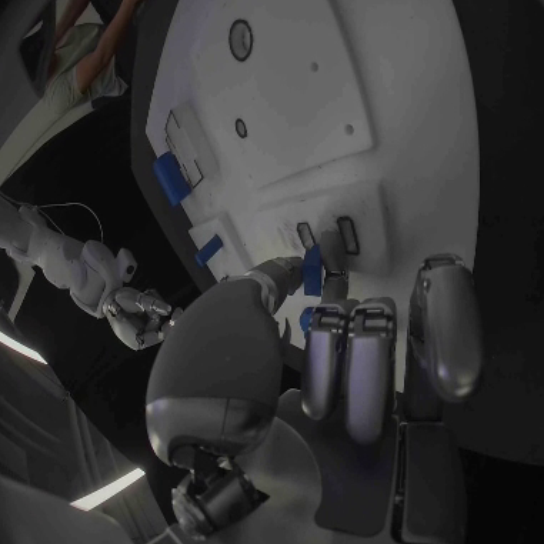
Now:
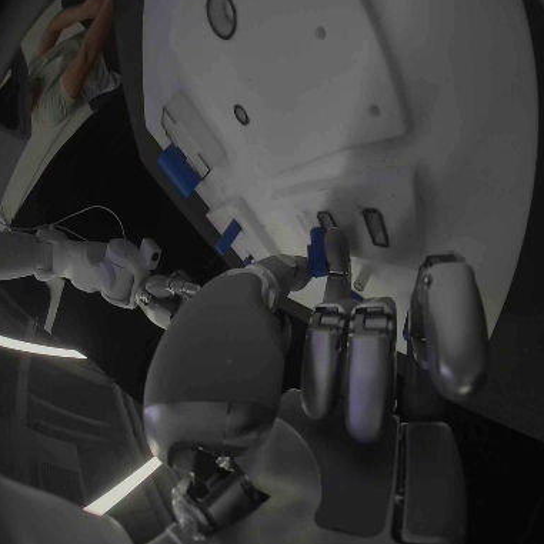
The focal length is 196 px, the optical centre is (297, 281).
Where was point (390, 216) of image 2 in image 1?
[361, 223]
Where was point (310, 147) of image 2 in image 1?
[296, 161]
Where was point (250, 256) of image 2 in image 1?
[226, 275]
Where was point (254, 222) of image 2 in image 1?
[236, 238]
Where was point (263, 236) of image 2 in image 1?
[242, 253]
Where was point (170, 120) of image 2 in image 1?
[175, 124]
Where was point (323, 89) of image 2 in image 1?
[312, 111]
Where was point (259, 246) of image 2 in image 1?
[237, 263]
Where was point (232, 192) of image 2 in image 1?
[218, 206]
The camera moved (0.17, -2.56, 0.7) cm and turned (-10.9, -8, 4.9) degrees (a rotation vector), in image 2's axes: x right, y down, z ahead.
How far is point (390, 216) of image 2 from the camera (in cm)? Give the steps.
Same point in image 1: (361, 223)
Lens distortion: too large to triangulate
Depth by eye ≈ 9.3 cm
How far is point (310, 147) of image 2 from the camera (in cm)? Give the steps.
Same point in image 1: (296, 161)
Lens distortion: too large to triangulate
Depth by eye ≈ 9.4 cm
